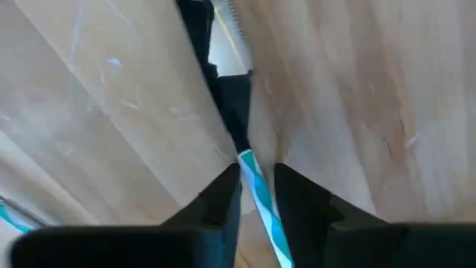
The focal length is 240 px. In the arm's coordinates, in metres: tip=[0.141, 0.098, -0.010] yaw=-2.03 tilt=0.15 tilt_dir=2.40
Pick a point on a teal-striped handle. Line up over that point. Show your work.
Teal-striped handle: at (248, 163)
Going straight down, the gripper lands at: (261, 175)
Error right in the image ≈ -0.006 m
Error up in the image ≈ 0.005 m
Image right, in the arm's axes = (cos(yaw), sin(yaw)) = (cos(-2.03), sin(-2.03)) = (-0.443, -0.896)
Image up, in the arm's axes = (-sin(yaw), cos(yaw)) = (0.896, -0.443)
Move = error right * image right + error up * image up = -0.006 * (-0.443, -0.896) + 0.005 * (0.896, -0.443) = (0.007, 0.003) m
Target = tip + move = (0.141, 0.098) + (0.007, 0.003) = (0.148, 0.101) m
Length of the move = sqrt(0.007^2 + 0.003^2) = 0.008 m
Already lined up (within 0.02 m)? 0.008 < 0.02, so yes
